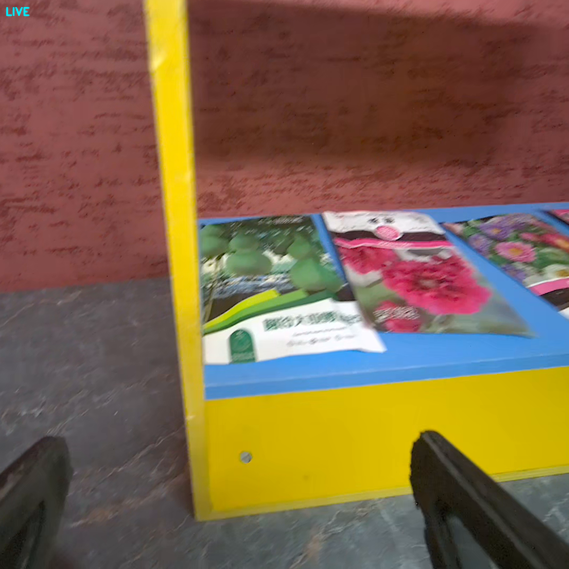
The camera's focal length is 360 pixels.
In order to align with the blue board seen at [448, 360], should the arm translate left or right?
right
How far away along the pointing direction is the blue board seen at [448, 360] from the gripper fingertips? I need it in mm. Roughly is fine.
104 mm
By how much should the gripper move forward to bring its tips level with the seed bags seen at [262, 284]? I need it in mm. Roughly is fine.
171 mm
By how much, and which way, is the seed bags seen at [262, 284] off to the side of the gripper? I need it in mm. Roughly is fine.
right: 18 mm
